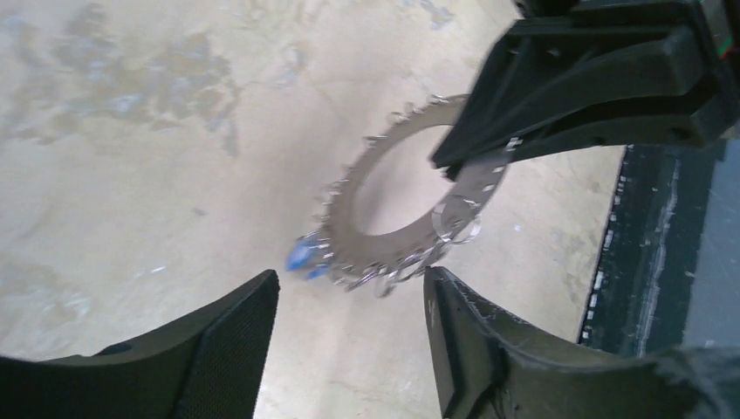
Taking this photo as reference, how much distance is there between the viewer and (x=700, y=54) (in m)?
0.12

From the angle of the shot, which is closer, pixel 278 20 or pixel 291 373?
pixel 291 373

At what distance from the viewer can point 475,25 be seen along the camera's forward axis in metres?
0.39

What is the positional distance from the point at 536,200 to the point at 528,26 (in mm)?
230

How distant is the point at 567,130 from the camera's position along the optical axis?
0.17 meters

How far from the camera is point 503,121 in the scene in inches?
7.10

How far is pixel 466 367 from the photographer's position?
9.7 cm

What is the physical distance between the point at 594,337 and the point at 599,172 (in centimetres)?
17.2

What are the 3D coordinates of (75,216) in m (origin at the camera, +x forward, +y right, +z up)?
(0.284, -0.230, -0.003)

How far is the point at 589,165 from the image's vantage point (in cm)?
39.9

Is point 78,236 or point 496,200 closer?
point 78,236

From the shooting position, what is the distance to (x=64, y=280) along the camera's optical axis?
0.28 metres

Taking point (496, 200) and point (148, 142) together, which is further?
point (496, 200)

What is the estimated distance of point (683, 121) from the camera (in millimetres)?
137

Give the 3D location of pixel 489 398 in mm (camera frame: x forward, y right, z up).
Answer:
(80, 24, -40)

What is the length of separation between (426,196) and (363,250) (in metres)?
0.15

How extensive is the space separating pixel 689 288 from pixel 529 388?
0.46m
